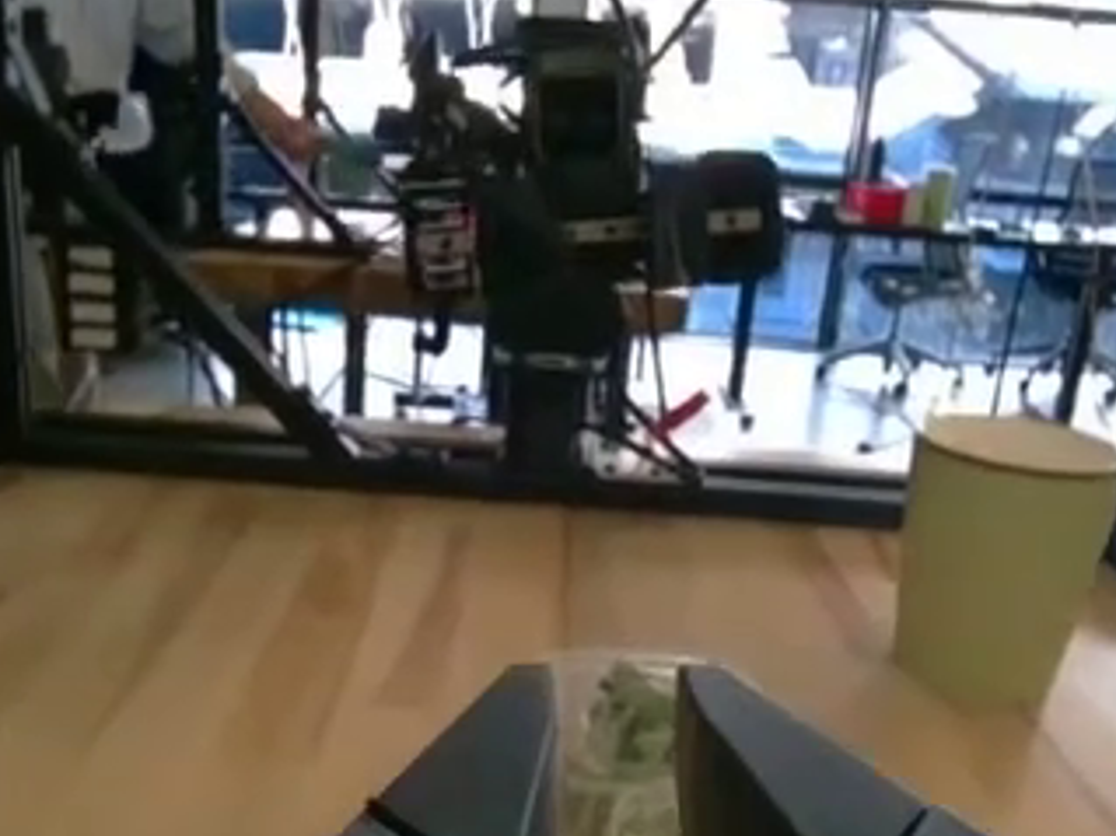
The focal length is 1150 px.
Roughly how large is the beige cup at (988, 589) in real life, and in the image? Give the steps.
True span ~ 13.7 cm
Edges: (961, 699), (1030, 421)
Span in pixels = sqrt((1030 - 961)**2 + (699 - 421)**2) = 286 px
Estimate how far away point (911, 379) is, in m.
4.251
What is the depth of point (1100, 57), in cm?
403.6
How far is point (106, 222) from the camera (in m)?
0.698
